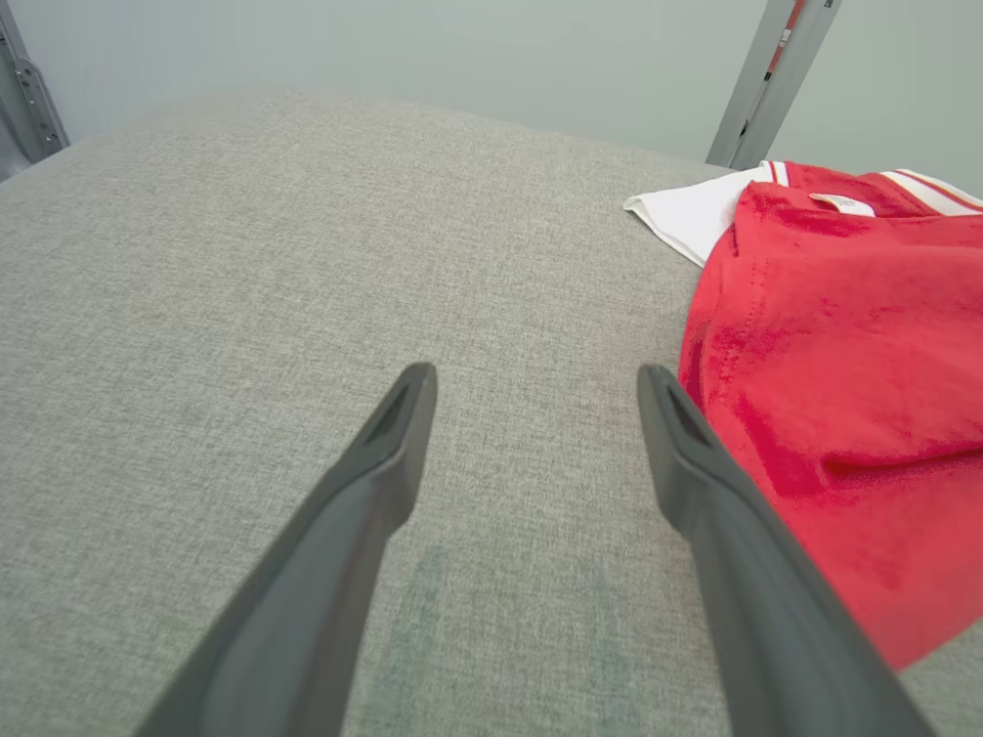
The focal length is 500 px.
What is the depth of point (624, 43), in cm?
60.1
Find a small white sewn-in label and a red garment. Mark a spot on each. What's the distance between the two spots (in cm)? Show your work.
Small white sewn-in label: at (856, 208), depth ≈ 29.5 cm
Red garment: at (920, 339), depth ≈ 19.6 cm
Offset across the image ≈ 9.1 cm
Depth offset = 29.5 - 19.6 = 9.9 cm
Total distance = sqrt(offset across the image^2 + depth offset^2) = sqrt(9.1^2 + 9.9^2) = 13.4 cm
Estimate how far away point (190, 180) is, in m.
0.259
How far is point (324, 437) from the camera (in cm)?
16.3
